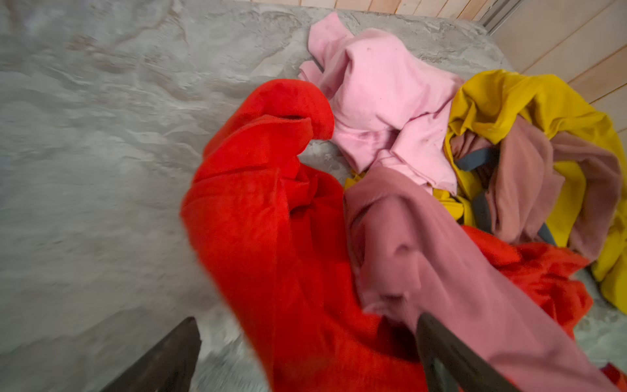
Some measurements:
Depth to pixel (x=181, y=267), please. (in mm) 169 mm.
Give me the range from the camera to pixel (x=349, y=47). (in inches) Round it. 7 in.
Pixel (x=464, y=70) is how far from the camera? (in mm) 396 mm.
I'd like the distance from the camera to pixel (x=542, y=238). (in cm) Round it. 23 cm.
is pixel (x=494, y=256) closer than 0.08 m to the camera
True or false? False.
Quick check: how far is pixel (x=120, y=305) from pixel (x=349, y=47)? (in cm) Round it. 25 cm.
